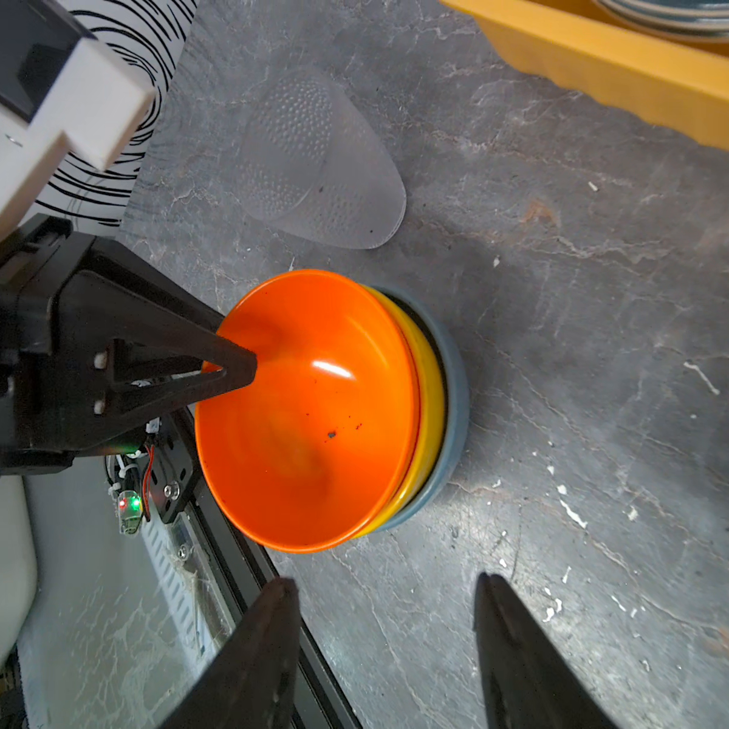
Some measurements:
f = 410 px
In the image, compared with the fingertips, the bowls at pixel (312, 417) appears higher.
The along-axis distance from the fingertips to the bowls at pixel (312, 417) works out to 4.8 inches.
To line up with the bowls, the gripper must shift left.
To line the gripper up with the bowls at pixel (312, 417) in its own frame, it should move 1.4 inches to the left and 1.4 inches down.
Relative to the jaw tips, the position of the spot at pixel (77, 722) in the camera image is lower.
